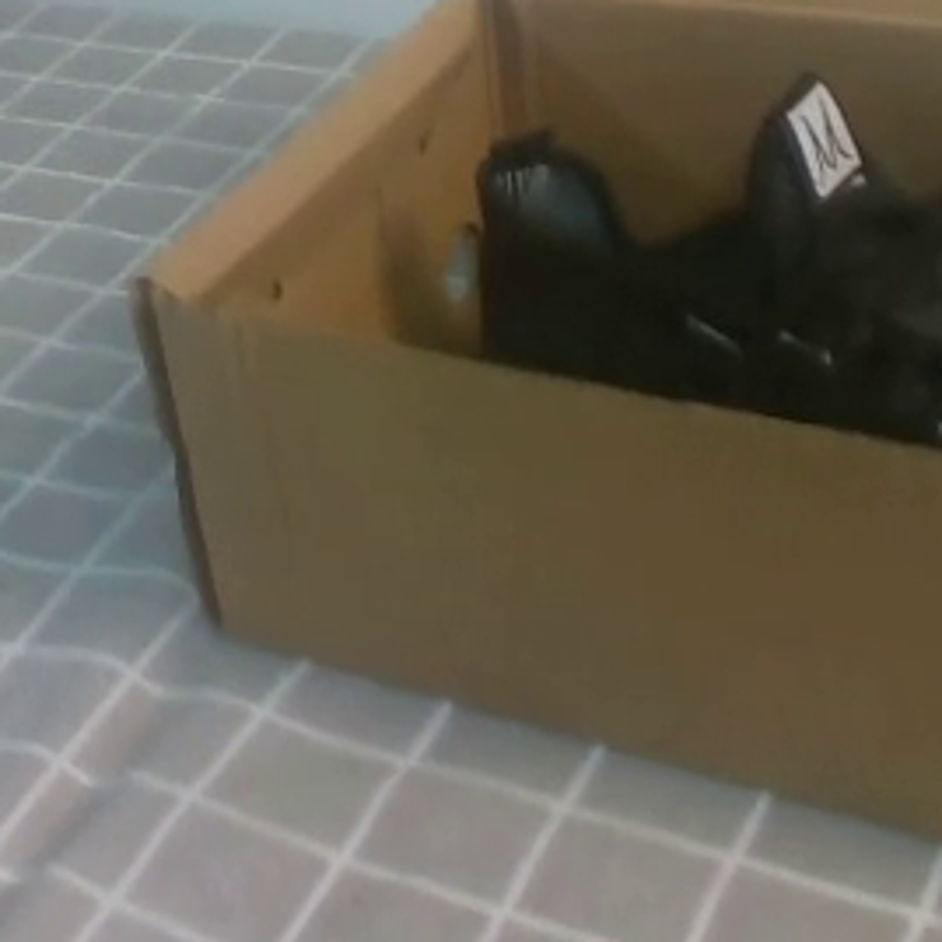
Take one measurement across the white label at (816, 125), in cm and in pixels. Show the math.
Actual span ≈ 2.9 cm
Opposite edges: (803, 95), (841, 182)
Span in the image = √((841 - 803)² + (182 - 95)²) = 95 px
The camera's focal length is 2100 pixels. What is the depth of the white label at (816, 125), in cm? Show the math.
Depth = focal length · actual span / span in the image = 2100 · 2.9 / 95 = 64.1 cm
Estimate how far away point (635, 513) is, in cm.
53.2
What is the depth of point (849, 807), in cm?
55.4
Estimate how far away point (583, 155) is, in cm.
73.3
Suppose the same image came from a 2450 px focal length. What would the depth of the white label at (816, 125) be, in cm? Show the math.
Depth = focal length · actual span / span in the image = 2450 · 2.9 / 95 = 74.8 cm
